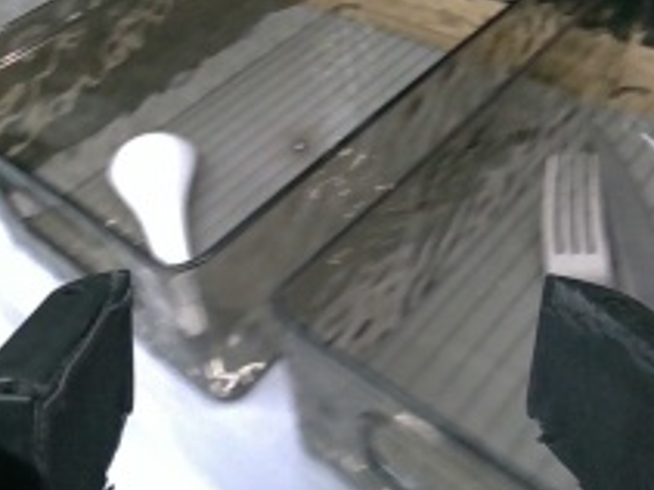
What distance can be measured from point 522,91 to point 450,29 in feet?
0.479

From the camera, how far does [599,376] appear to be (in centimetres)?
8.6

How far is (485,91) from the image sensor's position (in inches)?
11.34

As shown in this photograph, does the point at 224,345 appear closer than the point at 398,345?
Yes

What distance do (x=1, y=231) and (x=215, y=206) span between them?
105 millimetres

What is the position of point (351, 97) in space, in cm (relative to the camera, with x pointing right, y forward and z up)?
(1.2, 36.5, 7.8)

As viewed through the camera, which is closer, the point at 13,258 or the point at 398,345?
the point at 398,345

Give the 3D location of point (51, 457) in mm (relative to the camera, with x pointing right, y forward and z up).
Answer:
(-27, 64, -21)

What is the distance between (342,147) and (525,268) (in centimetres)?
10.3

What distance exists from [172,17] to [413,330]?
0.212 metres

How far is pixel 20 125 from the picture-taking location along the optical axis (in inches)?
12.39

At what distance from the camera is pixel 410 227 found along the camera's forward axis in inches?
9.08

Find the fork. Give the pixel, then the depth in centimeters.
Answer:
(581, 221), 29.2 centimeters

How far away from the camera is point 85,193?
0.325 m

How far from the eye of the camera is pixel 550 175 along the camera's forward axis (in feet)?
1.029

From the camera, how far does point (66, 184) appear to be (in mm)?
330

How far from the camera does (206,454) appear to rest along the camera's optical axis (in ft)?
0.750

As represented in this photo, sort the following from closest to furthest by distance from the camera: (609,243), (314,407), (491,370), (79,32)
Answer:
(314,407)
(491,370)
(609,243)
(79,32)
